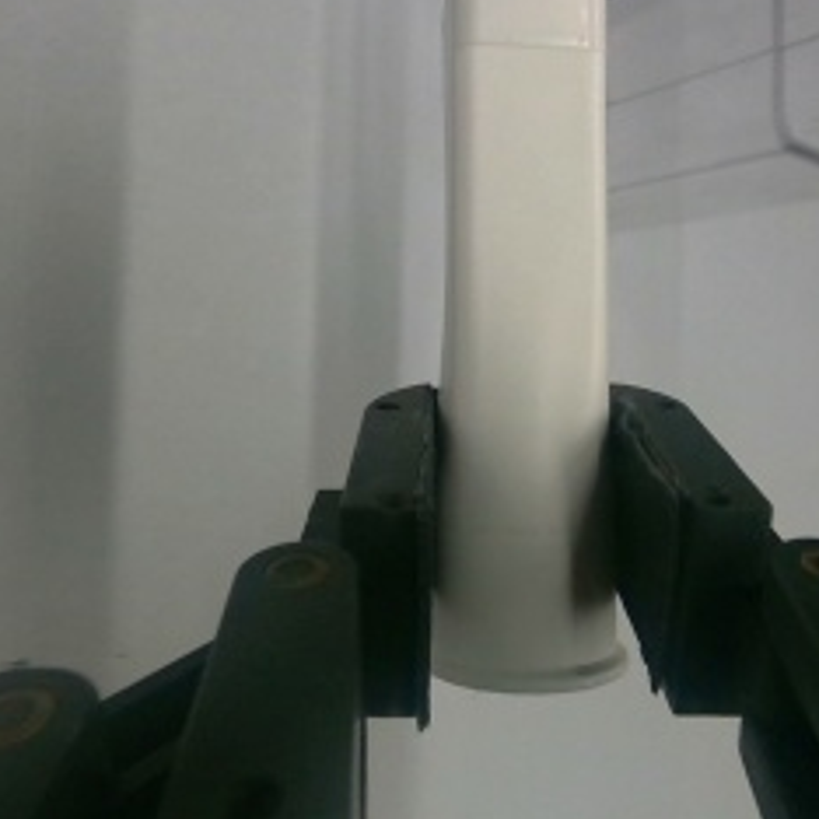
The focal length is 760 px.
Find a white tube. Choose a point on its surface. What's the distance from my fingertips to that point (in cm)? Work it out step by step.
Where the fingertips would meet: pixel (510, 449), depth ≈ 11.2 cm
White tube: pixel (523, 250), depth ≈ 8.8 cm
Forward = object depth - fingertip depth = 8.8 - 11.2 = -2.4 cm
Right of the fingertips ≈ 0.0 cm
Down from the fingertips ≈ -2.4 cm
Straight-line distance = sqrt(forward^2 + right^2 + down^2) = sqrt((-2.4)^2 + 0.0^2 + (-2.4)^2) = 3.4 cm
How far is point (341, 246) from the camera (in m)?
0.18
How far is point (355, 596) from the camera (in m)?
0.06
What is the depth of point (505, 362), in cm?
8.7
